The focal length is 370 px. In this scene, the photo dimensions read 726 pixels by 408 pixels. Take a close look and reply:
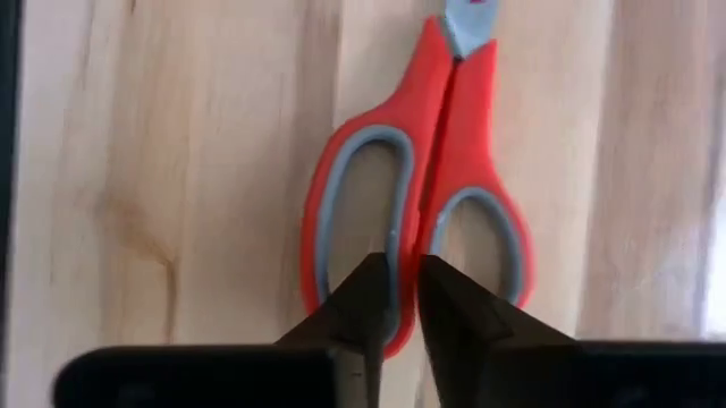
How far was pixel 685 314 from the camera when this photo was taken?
0.127 m

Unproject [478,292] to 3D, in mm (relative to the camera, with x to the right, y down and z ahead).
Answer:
(23, 18, 77)

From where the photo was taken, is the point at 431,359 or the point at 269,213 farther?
the point at 269,213

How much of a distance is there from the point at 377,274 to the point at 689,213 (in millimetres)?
114

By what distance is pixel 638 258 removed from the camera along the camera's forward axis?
12.5 cm

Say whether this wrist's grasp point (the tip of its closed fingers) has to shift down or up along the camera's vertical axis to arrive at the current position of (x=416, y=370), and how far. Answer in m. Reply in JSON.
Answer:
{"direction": "down", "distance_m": 0.036}

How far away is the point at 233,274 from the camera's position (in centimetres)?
11.9

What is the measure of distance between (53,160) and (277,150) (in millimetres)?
70

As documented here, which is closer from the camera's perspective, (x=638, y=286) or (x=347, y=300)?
(x=347, y=300)

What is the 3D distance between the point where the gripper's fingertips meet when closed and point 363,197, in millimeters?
26

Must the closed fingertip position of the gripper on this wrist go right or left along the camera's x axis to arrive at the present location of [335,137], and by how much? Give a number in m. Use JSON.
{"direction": "left", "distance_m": 0.021}

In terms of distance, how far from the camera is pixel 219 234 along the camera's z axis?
0.386 feet

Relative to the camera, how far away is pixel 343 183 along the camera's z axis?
0.386ft

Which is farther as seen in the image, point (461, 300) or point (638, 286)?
point (638, 286)

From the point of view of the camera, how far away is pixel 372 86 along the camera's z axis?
11.8 centimetres

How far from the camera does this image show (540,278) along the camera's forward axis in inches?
4.88

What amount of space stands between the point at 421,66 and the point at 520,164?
0.045 meters

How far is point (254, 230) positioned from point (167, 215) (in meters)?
0.028

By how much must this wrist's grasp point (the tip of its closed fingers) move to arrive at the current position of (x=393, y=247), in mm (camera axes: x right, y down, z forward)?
(-4, -6, 1)

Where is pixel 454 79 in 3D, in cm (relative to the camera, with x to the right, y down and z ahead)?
(2.7, -3.9, 11.5)

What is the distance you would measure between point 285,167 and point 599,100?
10.6cm

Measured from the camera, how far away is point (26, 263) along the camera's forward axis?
0.382 feet

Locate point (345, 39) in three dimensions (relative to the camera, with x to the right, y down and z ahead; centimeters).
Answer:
(-0.8, -5.3, 11.6)

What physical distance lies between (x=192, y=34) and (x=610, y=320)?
0.548 ft

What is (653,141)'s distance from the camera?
0.402ft
